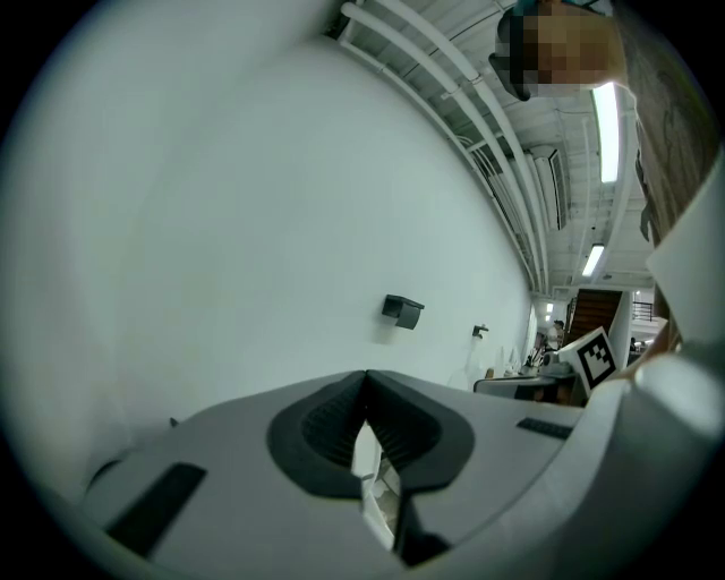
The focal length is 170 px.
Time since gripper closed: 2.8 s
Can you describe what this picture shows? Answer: A fisheye view past black gripper fingers shows a pale wall with dark fittings on it, white pipes running along the ceiling, and a person with a blurred face at the upper right.
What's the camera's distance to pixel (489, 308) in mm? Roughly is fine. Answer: 1603 mm
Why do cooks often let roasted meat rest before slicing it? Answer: Resting helps the meat keep more of its juices when it is cut.
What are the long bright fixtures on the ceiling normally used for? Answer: They are used to light up the room.
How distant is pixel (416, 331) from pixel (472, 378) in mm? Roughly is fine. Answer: 1216 mm
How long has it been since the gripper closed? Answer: 2.8 seconds
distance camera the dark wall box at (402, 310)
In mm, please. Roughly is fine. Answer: 734 mm
